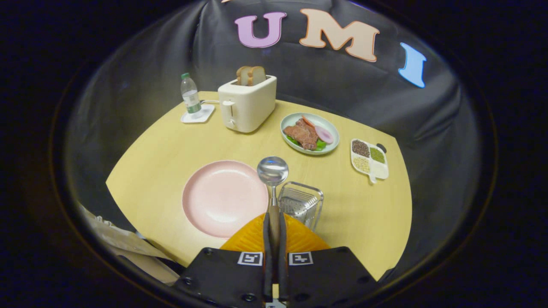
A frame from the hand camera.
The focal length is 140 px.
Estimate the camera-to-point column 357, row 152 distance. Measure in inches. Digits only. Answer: 16.1
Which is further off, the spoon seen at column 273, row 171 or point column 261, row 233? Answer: spoon seen at column 273, row 171
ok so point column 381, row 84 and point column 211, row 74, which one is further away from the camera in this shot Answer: point column 211, row 74
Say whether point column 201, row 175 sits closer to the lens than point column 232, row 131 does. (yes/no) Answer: Yes.
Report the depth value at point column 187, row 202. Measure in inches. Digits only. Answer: 10.8
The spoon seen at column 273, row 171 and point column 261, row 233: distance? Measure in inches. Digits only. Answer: 4.4
